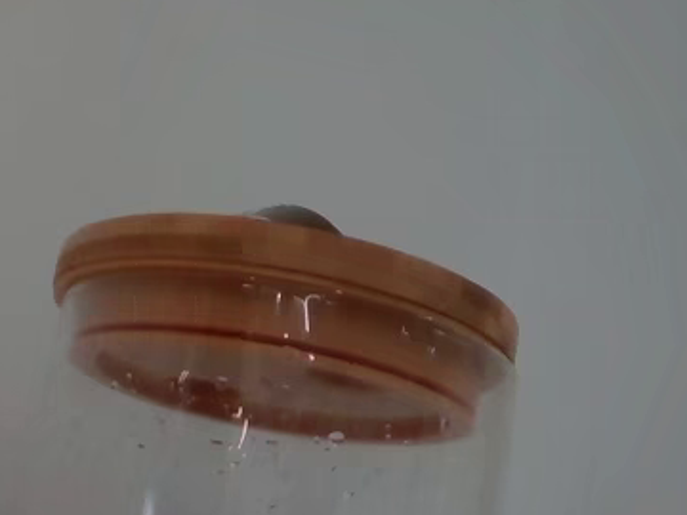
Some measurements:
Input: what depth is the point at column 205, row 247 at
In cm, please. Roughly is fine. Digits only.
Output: 32
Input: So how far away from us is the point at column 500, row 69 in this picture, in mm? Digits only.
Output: 546
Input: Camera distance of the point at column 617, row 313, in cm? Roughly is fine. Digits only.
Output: 54
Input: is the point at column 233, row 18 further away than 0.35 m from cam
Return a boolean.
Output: true
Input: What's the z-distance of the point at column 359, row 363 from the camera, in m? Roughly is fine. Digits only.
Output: 0.33
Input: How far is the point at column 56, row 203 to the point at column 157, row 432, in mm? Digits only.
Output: 137
